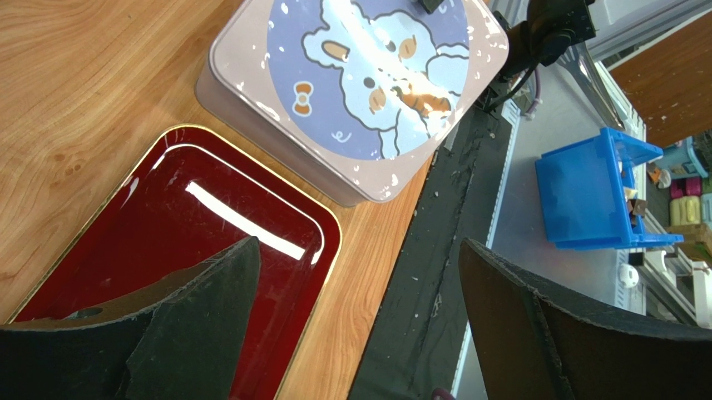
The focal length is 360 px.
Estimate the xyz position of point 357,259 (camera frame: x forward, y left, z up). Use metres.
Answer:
(0.351, 0.004, -0.054)

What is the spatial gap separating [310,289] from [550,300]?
0.25 m

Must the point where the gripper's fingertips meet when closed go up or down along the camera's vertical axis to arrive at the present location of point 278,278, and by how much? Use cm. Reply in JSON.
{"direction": "down", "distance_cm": 4.3}

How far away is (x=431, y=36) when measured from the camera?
0.29 metres

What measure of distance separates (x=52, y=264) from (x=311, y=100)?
0.652 ft

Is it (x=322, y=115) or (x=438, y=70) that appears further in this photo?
(x=438, y=70)

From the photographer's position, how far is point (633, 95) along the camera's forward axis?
6.886ft

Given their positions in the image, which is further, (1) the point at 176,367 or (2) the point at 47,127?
(2) the point at 47,127

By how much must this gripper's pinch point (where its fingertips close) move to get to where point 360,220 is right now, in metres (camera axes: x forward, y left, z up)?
(0.213, 0.000, 0.002)

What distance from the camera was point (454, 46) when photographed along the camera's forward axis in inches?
11.78

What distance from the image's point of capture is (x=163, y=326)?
0.250ft

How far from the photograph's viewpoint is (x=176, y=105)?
0.931ft

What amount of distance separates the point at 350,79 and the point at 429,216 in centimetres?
19.5

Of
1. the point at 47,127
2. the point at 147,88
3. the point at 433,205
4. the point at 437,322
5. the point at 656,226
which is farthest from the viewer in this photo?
the point at 656,226

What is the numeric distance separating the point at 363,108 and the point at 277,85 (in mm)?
68

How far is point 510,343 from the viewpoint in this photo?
9.7cm

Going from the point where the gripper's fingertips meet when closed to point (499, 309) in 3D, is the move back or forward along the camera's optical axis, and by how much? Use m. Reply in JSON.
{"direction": "back", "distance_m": 0.044}

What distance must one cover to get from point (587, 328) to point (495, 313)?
44mm

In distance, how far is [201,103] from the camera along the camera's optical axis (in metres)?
0.29

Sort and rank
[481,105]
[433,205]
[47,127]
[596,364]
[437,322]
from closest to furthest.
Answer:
[596,364] < [47,127] < [437,322] < [433,205] < [481,105]

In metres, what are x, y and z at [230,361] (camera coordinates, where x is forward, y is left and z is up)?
(0.115, 0.042, -0.050)

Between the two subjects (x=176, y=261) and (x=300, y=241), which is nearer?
(x=176, y=261)

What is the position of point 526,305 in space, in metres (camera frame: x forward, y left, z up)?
(0.088, -0.041, -0.025)

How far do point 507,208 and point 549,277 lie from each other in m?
0.13

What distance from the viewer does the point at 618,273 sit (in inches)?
25.93

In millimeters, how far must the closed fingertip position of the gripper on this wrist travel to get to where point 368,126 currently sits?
161

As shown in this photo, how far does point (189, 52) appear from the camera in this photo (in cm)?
29.8
